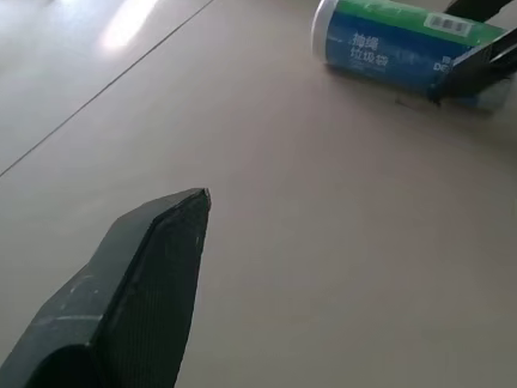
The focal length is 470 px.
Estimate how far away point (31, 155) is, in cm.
30.6
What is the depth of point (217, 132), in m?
0.32
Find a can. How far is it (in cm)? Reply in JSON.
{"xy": [399, 44], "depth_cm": 32.2}
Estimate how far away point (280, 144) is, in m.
0.31
